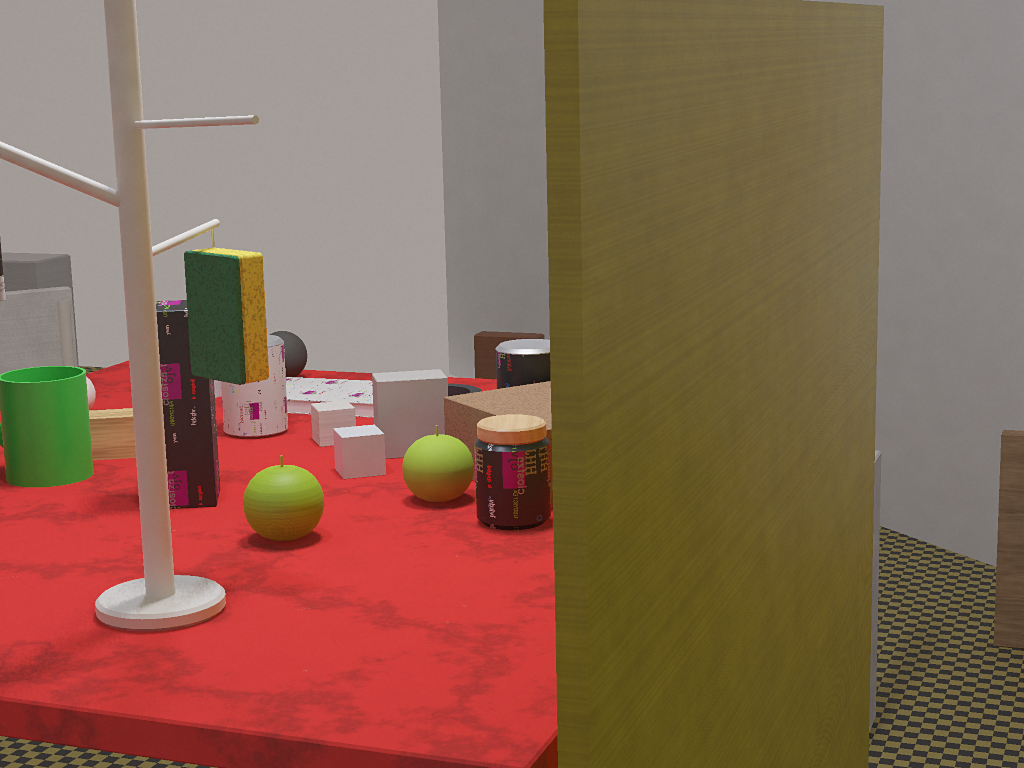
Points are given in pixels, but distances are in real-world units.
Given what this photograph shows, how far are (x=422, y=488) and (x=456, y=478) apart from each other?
0.034 metres

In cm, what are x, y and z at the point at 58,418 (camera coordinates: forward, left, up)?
(172.0, 46.5, -3.5)

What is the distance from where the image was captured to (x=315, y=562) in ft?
4.775

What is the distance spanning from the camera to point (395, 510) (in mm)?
1611

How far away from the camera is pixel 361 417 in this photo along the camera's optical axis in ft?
6.608

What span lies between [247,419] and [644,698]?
89.8 cm

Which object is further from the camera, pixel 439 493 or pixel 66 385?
pixel 66 385

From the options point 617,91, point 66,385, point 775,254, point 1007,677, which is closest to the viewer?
point 617,91

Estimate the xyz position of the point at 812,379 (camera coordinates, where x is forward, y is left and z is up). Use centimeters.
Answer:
(164.4, -29.5, 0.4)

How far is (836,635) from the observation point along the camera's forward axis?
186.2 centimetres

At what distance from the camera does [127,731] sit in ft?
3.725

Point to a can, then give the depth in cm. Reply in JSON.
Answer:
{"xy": [258, 400], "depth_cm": 190.5}

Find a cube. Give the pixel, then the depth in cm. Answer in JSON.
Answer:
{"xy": [359, 451], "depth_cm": 172.9}

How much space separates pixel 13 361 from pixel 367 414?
6.567 ft

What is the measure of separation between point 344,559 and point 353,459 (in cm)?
27.8

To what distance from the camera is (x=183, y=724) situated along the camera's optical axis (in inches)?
44.03

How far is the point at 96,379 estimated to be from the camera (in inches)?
89.93

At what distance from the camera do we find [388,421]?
5.912 feet
